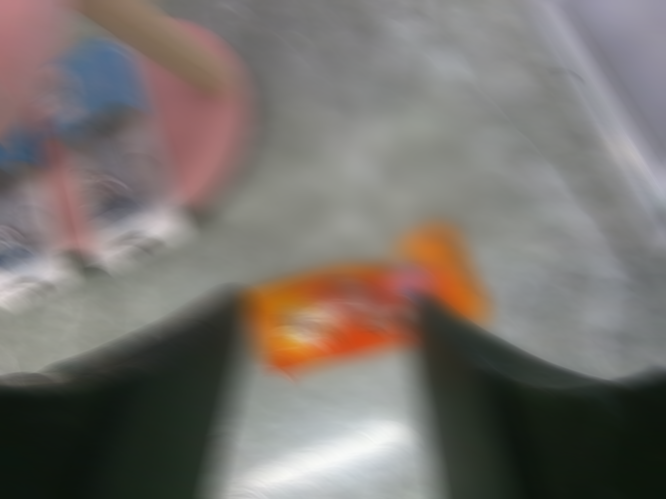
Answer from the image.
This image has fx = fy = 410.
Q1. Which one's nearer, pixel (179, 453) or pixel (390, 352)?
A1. Pixel (179, 453)

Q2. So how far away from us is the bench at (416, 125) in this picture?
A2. 32.2 centimetres

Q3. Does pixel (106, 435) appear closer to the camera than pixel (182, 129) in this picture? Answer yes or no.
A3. Yes

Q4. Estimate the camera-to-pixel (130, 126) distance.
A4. 36.2 centimetres

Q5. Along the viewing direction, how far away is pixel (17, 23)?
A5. 18.0 centimetres

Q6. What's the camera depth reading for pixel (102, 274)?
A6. 40.5 centimetres

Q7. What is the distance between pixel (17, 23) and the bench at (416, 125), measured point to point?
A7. 24.8 centimetres

